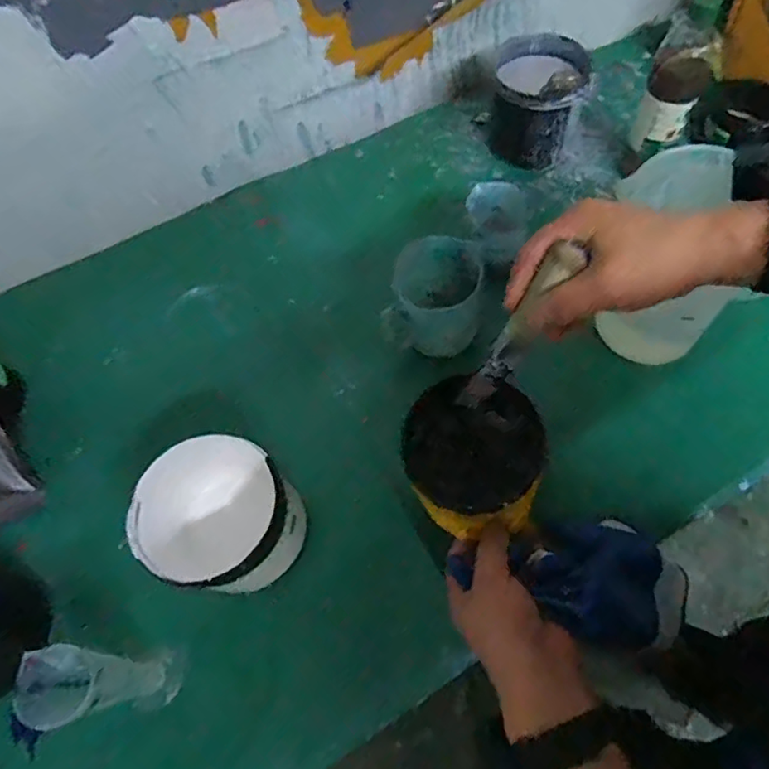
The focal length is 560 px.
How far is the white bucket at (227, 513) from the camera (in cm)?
51.7
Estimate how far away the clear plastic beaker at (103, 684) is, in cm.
45.5
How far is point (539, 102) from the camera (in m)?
0.680
